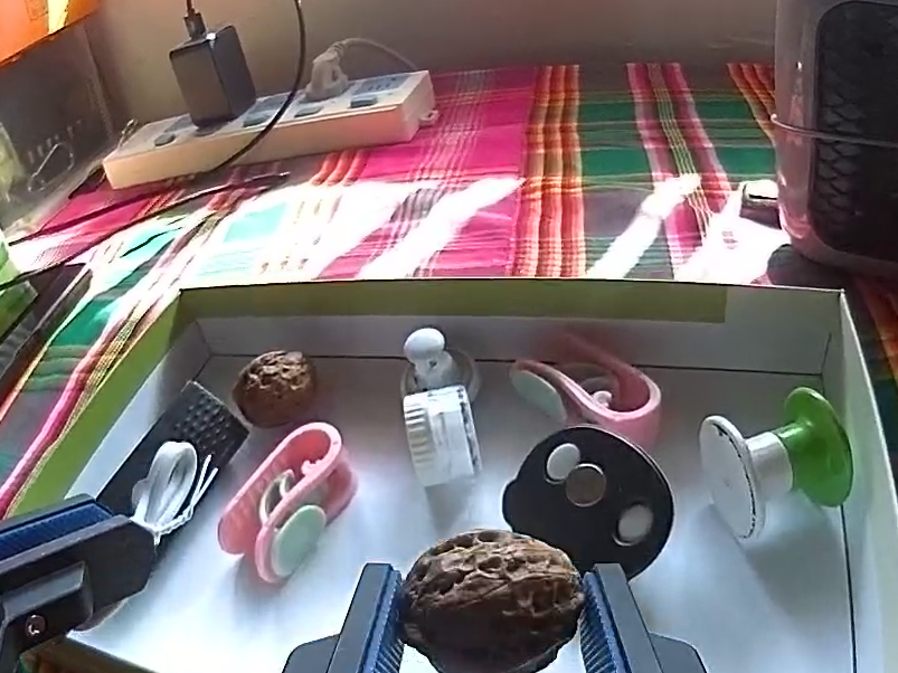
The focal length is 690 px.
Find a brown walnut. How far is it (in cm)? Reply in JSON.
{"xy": [493, 604], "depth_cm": 10.5}
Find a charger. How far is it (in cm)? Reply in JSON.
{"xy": [210, 75], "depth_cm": 41.5}
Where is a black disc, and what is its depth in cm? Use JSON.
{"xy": [588, 495], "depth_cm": 16.8}
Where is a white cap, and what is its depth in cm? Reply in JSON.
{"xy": [443, 434], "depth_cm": 19.1}
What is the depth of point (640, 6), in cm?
47.1
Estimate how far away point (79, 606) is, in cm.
11.9
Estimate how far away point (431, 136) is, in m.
0.41
